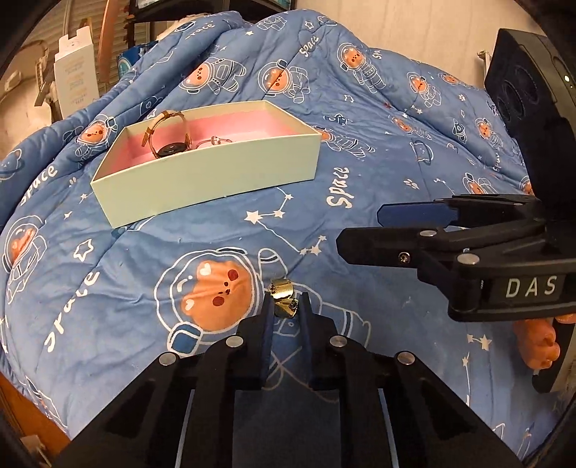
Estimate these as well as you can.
Not the pixel distance, the real one: how far is the blue quilt at <216, 230> from the small gold clip at <283, 299>? Tell me briefly.
=> I'd say 7.1 centimeters.
Judging from the image, how far is the spot at pixel <374, 342> from the spot at pixel <237, 372>? Tell me briefly.
=> The distance is about 7.8 centimeters.
Tell me how far into the scene the small gold clip at <283, 299> sits, measured from the camera. Tell me briefly.
=> Depth: 12.0 centimeters.
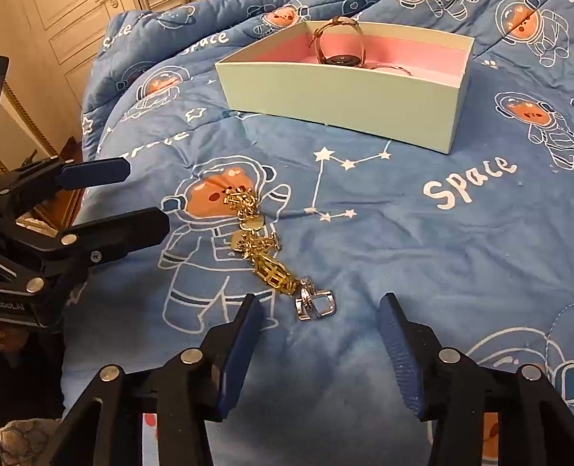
Not the pixel distance, the real one: how far is the silver clasp at <305, 304> from the spot at pixel <220, 361>? Tell me briefly.
=> I'd say 5.4 centimeters.
Judging from the image, how far is the spot at pixel <131, 85> from the spot at pixel <546, 288>? Tell me briefly.
=> The distance is about 51.8 centimeters.
Tell me how far into the scene the spot at pixel <413, 294> sits, measured from the camera. Tell me briefly.
=> Depth: 11.5 centimeters.
